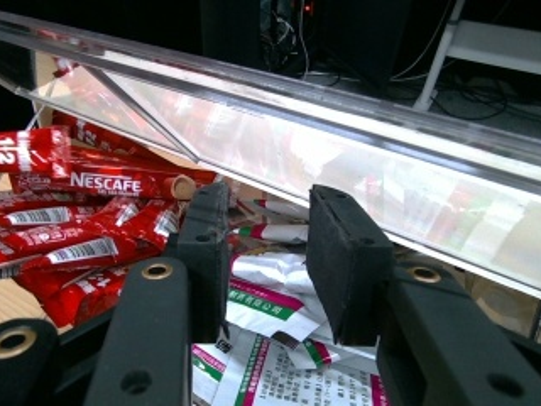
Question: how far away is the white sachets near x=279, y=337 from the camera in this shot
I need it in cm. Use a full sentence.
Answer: Looking through the camera, the white sachets near x=279, y=337 is about 13.7 cm away.

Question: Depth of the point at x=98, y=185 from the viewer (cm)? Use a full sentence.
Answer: In this image, the depth of the point at x=98, y=185 is roughly 19.3 cm.

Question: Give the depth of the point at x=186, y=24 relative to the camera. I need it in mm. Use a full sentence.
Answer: Measured from the camera, the point at x=186, y=24 is 1478 mm away.

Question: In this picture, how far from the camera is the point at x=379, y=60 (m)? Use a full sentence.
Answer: The distance between the lens and the point at x=379, y=60 is 1.572 m.

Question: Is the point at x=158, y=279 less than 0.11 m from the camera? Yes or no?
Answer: yes

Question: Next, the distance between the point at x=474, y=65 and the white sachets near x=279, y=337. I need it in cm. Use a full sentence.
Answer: Measured in 3D, the distance from the point at x=474, y=65 to the white sachets near x=279, y=337 is 214.6 cm.

